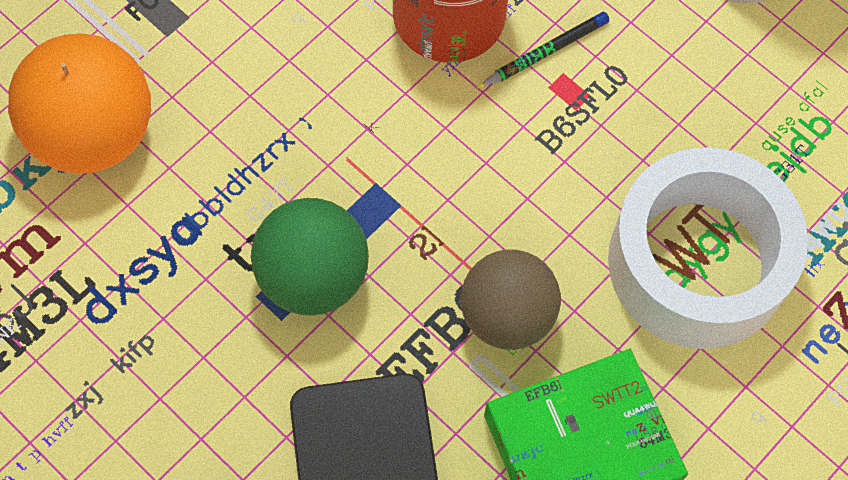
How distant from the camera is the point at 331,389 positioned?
0.841 m

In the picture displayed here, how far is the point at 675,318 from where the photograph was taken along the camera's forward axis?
0.827m

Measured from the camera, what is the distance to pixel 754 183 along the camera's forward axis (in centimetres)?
84.8

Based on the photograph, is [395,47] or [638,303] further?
[395,47]

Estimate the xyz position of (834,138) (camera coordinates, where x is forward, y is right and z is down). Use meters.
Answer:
(0.913, 0.252, -0.062)

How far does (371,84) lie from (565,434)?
0.836 feet

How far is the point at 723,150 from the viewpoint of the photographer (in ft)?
2.807

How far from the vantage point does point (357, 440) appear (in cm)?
83.0

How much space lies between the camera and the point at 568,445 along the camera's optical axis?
80.9 cm

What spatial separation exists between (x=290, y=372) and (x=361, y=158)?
0.461 feet

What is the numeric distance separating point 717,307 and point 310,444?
23.8cm

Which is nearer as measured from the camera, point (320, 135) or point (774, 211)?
point (774, 211)

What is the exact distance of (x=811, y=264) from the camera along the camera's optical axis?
0.883m

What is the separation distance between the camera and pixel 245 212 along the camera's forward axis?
88.8cm

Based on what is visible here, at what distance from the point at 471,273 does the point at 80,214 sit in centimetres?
24.0

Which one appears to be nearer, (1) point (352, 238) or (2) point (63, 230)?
(1) point (352, 238)

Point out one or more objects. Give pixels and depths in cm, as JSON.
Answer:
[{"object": "pen", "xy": [547, 49], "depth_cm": 92.3}]

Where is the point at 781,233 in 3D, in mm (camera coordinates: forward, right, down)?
(838, 201, -4)
